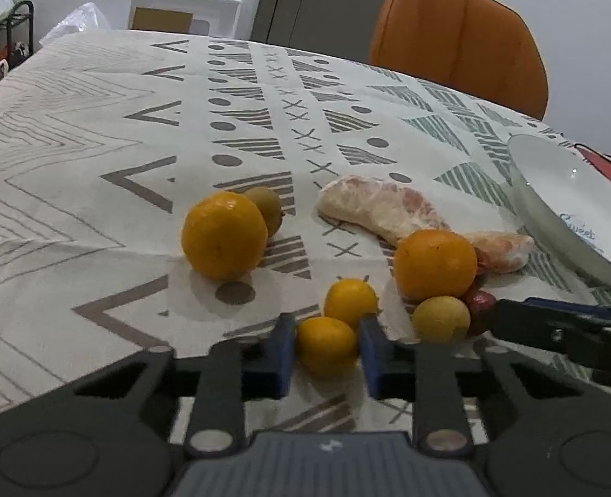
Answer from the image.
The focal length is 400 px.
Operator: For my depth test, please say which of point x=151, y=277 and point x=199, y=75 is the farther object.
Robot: point x=199, y=75
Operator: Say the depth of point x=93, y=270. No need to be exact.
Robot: 7 inches
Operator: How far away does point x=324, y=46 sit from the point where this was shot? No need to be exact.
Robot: 61 inches
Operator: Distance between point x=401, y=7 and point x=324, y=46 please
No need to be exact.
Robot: 41 inches
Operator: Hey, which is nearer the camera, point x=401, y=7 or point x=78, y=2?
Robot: point x=401, y=7
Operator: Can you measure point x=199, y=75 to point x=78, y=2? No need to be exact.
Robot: 59 inches
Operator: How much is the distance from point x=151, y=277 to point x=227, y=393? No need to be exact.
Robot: 4 inches
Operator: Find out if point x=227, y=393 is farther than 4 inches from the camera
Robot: no
